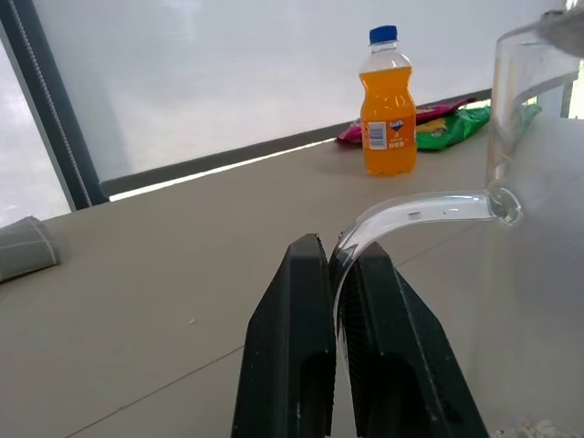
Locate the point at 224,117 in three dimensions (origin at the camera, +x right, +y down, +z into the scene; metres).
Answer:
(-0.135, -0.202, 0.708)

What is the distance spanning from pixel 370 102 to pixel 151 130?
16.71 inches

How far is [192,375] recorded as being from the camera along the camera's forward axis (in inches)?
6.91

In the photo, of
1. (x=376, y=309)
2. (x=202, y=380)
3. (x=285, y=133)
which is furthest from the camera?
(x=285, y=133)

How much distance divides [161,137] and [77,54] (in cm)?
18.3

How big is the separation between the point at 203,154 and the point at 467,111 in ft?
1.558

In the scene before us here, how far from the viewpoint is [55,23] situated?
558 millimetres

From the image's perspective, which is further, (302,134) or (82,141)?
(302,134)

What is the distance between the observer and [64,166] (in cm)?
61.5

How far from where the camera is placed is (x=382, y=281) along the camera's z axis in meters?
0.071

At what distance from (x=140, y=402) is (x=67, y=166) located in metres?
0.583

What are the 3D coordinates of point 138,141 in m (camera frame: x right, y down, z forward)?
(-0.283, -0.141, 0.649)

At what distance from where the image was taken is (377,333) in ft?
0.201

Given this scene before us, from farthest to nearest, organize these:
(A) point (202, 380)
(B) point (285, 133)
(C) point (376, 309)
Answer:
(B) point (285, 133), (A) point (202, 380), (C) point (376, 309)

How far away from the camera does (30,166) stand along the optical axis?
589 mm

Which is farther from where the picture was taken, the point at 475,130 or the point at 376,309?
the point at 475,130

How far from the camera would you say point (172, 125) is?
2.196ft

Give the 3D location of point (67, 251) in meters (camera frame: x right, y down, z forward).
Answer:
(-0.231, 0.033, 0.362)

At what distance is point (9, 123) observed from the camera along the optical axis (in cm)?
57.3

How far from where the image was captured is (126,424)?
0.153 m

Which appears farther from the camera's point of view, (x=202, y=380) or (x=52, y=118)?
(x=52, y=118)

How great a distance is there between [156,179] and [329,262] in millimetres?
657

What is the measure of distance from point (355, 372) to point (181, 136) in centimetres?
67.9
